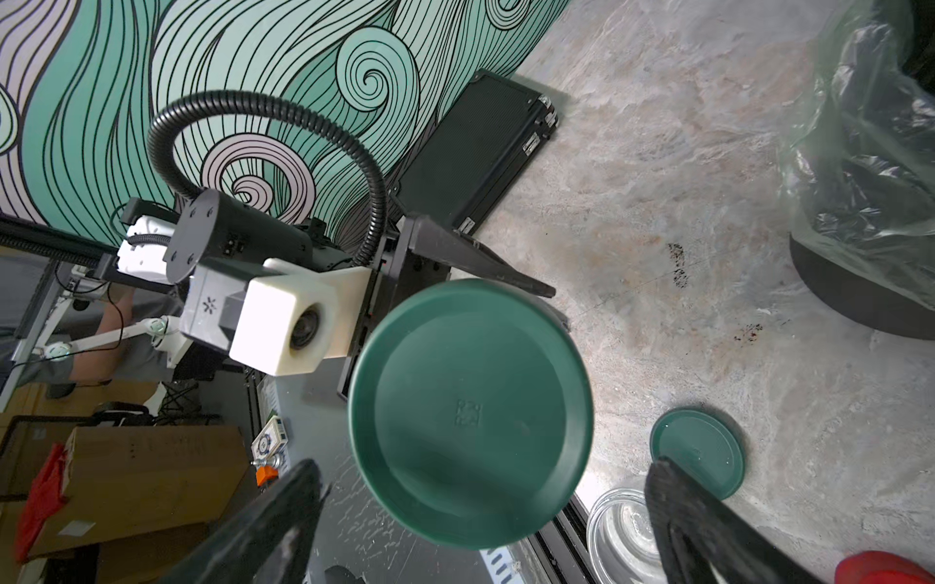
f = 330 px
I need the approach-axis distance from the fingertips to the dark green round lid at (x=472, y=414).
~19 millimeters

